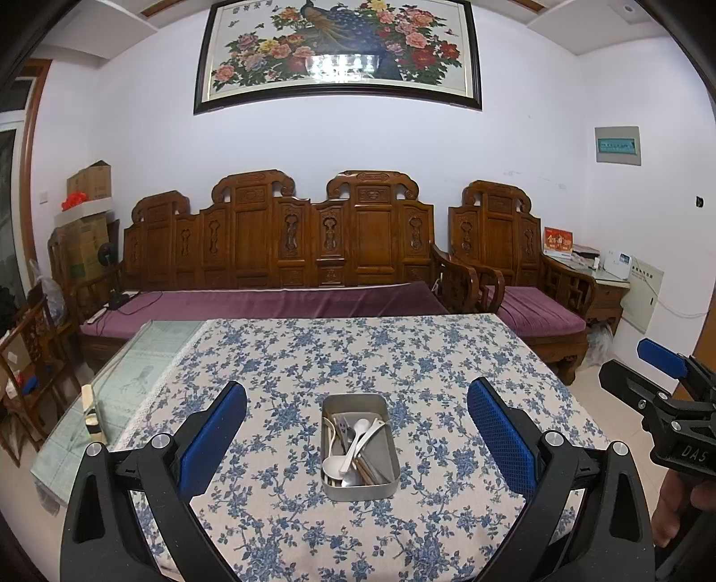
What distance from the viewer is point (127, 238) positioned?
1407 mm

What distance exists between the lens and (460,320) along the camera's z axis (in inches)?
36.36

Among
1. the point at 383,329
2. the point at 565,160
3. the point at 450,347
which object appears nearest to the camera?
the point at 450,347

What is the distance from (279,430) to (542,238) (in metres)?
1.92

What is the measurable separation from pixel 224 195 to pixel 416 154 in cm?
116.8

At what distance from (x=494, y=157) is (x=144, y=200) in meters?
2.35

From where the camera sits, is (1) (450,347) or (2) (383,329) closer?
(1) (450,347)

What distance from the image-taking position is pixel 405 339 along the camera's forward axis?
819mm

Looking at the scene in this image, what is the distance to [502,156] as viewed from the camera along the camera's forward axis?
1.40 metres

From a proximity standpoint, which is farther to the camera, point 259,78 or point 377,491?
point 259,78

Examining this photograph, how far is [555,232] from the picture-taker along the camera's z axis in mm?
1522

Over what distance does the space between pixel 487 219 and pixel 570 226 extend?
778 mm

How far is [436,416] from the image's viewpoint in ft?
1.73

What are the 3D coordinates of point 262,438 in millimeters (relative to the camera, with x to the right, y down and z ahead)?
(-184, 260, 465)

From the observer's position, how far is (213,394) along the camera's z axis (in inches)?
22.22

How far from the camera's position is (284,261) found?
4.959 feet

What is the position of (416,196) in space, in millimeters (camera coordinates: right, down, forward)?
(340, -624, 1483)

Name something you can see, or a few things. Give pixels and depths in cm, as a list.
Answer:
- floral table (402, 358): 72.3 cm
- metal tin (360, 491): 34.0 cm
